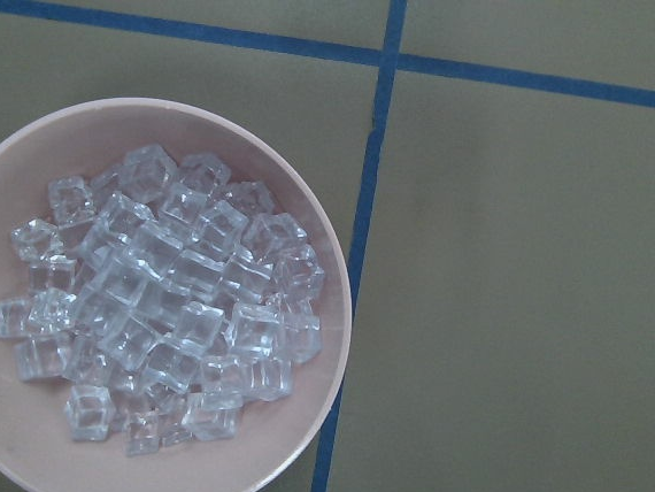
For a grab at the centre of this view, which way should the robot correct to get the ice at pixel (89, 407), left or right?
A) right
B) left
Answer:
B)
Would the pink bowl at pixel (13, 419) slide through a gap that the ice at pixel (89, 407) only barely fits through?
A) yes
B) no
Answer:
B)
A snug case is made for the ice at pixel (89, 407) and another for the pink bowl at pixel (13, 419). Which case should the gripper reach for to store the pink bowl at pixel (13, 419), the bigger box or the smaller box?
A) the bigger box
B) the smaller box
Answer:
A)
